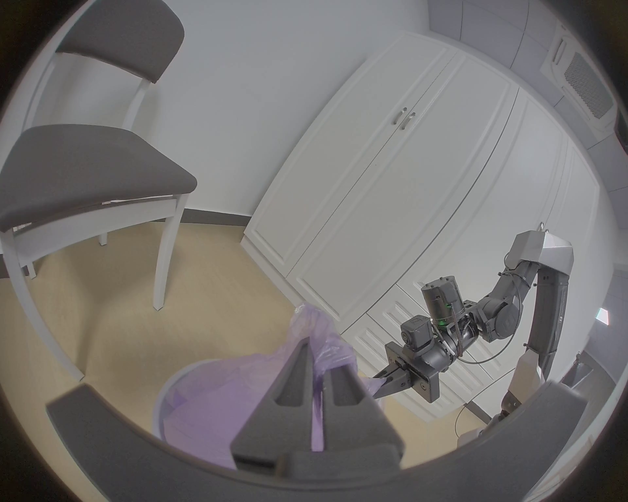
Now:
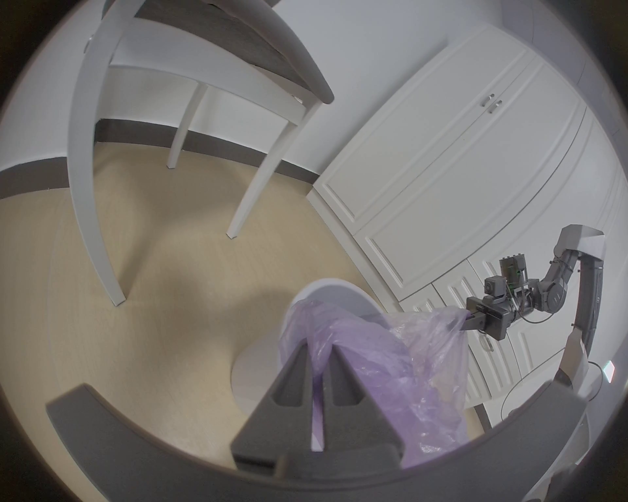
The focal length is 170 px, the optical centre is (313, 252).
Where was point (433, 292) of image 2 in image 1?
[370, 321]
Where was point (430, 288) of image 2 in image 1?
[366, 317]
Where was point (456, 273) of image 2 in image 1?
[388, 299]
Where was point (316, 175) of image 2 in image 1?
[248, 218]
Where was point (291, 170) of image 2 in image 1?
[223, 218]
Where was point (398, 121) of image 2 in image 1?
[312, 158]
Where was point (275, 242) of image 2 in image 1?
[201, 303]
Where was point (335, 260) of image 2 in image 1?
[269, 306]
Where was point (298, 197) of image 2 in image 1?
[232, 245]
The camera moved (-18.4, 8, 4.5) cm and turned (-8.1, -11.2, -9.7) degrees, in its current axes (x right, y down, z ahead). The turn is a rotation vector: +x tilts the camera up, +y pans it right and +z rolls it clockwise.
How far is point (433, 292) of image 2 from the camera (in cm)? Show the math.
In image 1: (370, 321)
Lens distortion: too large to triangulate
Depth ≈ 63.7 cm
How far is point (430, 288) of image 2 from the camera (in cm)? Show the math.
In image 1: (366, 317)
Lens distortion: too large to triangulate
Depth ≈ 64.4 cm
